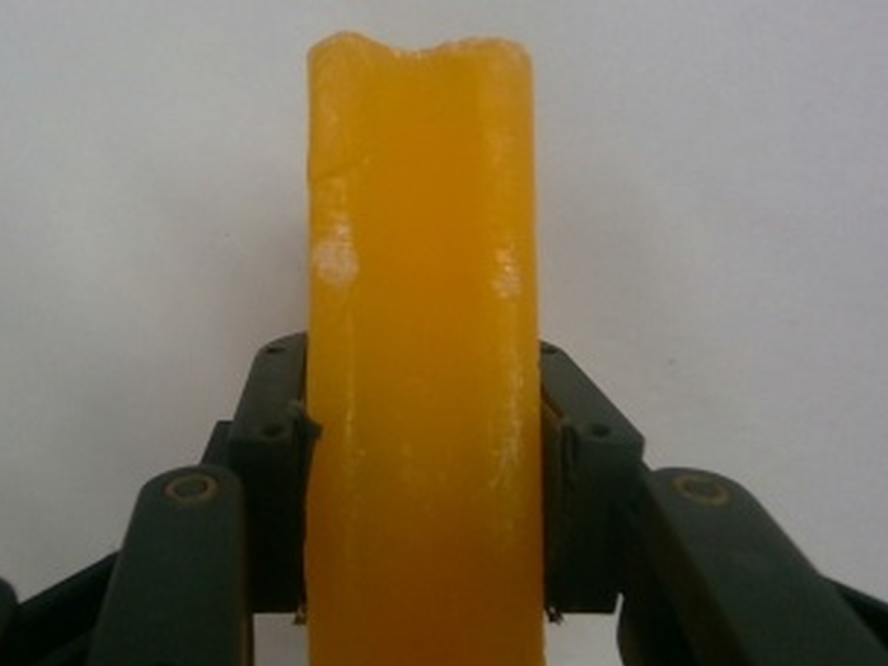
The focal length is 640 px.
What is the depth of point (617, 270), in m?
0.158
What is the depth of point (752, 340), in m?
0.157
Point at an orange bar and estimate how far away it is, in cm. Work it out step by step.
Location: (425, 518)
Edges: (308, 368), (536, 368)
Apparent size = 536 - 308 = 228 px
Actual size: about 3.0 cm
Distance = focal length * actual size / apparent size = 640 * 3.0 / 228 = 8.4 cm
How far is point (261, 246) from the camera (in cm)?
15.9
